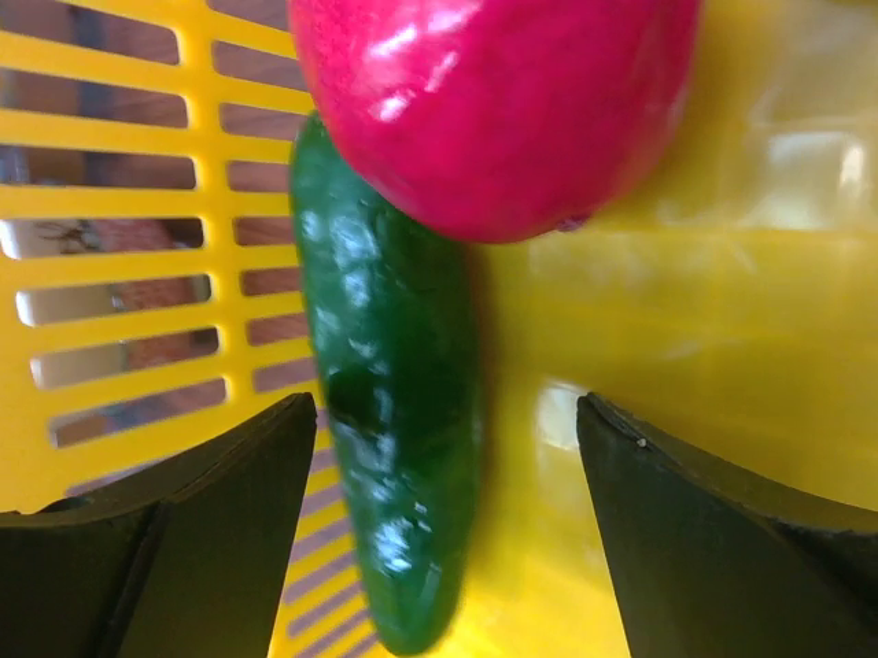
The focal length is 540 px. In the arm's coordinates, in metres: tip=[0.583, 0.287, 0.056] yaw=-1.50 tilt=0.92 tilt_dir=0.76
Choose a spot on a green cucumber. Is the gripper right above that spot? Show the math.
Green cucumber: at (386, 284)
Spot straight below the gripper: (444, 402)
Error right in the image ≈ -0.004 m
Error up in the image ≈ 0.034 m
Image right, in the arm's axes = (cos(yaw), sin(yaw)) = (cos(-1.50), sin(-1.50)) = (0.071, -0.997)
Image up, in the arm's axes = (-sin(yaw), cos(yaw)) = (0.997, 0.071)
Move = error right * image right + error up * image up = -0.004 * (0.071, -0.997) + 0.034 * (0.997, 0.071) = (0.034, 0.006) m
New position = tip + move = (0.583, 0.287) + (0.034, 0.006) = (0.617, 0.293) m
Length of the move = sqrt(0.034^2 + 0.006^2) = 0.035 m
Lined up (within 0.02 m)? 0.035 >= 0.02, so no
